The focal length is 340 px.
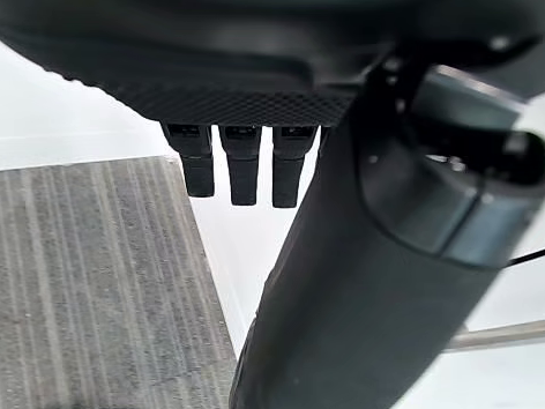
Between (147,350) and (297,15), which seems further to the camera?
(147,350)

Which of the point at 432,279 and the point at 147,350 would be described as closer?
the point at 432,279

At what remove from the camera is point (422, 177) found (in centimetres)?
4.6

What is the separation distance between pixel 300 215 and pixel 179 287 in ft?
2.04

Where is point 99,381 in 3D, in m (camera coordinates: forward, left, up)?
(0.530, 0.276, -0.284)

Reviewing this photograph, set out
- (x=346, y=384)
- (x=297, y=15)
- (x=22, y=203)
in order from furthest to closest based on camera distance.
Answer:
(x=22, y=203)
(x=346, y=384)
(x=297, y=15)

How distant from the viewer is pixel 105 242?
0.62m

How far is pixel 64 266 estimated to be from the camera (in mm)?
583

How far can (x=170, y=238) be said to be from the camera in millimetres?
671

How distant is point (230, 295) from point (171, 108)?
1.826ft

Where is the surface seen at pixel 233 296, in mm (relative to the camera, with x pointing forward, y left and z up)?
(575, 65, -156)

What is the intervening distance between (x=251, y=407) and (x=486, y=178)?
0.07 m

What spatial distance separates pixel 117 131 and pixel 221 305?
0.38 meters

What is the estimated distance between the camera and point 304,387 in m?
0.07

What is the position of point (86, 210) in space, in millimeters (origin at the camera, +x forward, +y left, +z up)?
(636, 347, -12)

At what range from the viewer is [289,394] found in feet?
0.23

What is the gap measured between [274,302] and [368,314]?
0.02 meters

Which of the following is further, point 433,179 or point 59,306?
point 59,306

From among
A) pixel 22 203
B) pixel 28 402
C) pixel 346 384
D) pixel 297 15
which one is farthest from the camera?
pixel 22 203

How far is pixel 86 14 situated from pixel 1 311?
656 millimetres

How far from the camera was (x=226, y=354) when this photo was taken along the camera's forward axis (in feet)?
2.02

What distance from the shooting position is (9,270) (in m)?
0.55

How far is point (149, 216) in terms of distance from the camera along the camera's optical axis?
675 mm
